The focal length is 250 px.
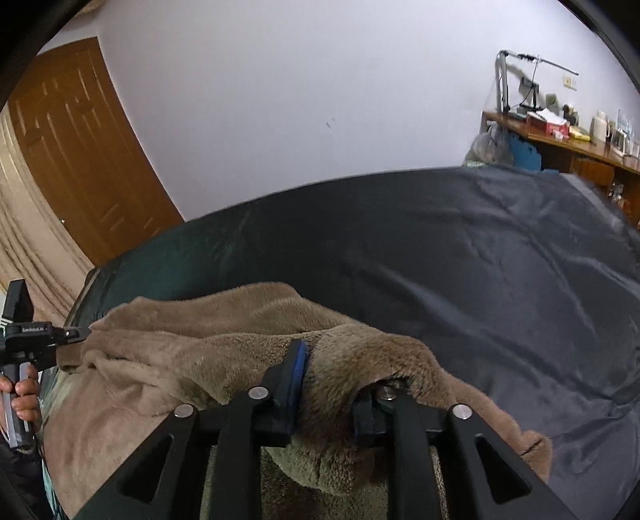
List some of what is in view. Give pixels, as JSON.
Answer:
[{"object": "dark cover", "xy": [480, 260]}, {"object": "cluttered wooden desk", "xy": [569, 143]}, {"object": "wooden door", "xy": [80, 152]}, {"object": "towel", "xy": [199, 340]}]

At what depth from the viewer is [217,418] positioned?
0.07 meters

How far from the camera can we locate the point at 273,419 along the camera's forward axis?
0.223ft

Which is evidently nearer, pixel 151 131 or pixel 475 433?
pixel 475 433

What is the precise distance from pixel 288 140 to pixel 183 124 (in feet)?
2.18

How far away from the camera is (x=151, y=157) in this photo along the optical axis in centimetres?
120.3

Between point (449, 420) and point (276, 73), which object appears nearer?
point (449, 420)

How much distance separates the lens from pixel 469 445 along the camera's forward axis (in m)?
0.05

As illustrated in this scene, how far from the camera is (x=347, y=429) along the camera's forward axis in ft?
0.25

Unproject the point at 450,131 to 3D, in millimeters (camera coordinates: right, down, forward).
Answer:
(684, -809, 1062)

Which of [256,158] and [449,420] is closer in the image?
[449,420]

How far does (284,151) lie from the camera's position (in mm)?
1227

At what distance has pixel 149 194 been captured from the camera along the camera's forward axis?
1291mm

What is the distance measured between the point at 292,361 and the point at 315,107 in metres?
1.31

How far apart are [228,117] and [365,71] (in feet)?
2.49

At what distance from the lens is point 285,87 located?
0.95 m

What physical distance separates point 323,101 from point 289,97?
0.18m

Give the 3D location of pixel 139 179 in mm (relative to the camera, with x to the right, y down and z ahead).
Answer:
(-1219, -649, 1184)
